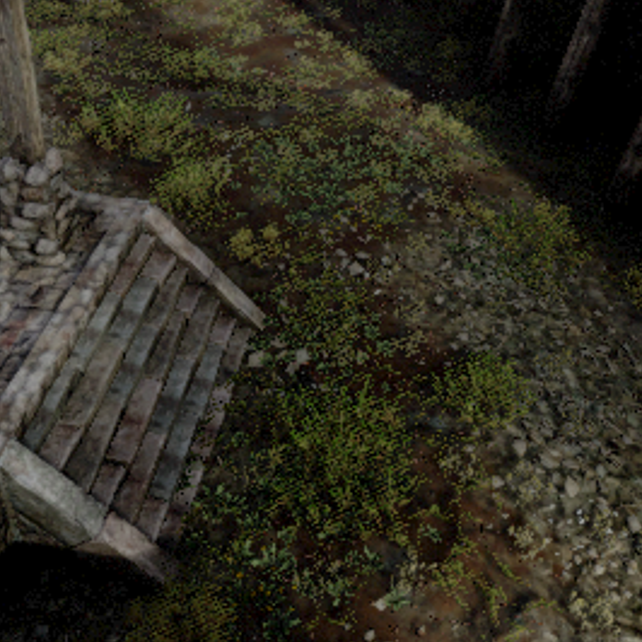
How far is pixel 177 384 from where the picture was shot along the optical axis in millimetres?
9234

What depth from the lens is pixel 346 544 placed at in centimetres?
862

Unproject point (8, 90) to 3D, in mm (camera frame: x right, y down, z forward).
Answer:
(-3212, -2383, 7585)

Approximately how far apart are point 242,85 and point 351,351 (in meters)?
8.53

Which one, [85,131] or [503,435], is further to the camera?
[85,131]

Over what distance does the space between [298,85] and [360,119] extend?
1.74 m

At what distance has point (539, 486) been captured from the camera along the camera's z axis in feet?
29.9

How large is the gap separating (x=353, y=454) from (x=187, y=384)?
7.06 ft

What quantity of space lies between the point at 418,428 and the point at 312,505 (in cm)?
198

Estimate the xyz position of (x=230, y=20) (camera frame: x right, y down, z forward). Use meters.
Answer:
(-2.23, -7.43, 18.06)

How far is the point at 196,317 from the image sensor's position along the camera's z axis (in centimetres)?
1001

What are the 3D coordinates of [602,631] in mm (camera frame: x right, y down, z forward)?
(2778, 2994, 8276)

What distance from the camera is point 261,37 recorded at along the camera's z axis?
1789 centimetres

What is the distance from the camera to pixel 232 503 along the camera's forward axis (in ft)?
28.7

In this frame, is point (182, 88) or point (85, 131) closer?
point (85, 131)

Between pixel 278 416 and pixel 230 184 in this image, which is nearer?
pixel 278 416

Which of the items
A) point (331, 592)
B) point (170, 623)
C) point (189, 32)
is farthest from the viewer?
point (189, 32)

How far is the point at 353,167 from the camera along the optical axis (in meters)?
13.6

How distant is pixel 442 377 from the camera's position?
10375mm

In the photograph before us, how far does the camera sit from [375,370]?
10338mm

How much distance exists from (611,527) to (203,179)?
773 cm

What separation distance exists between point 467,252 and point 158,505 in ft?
20.7

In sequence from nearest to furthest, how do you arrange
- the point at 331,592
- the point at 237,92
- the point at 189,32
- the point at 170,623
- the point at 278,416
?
the point at 170,623, the point at 331,592, the point at 278,416, the point at 237,92, the point at 189,32
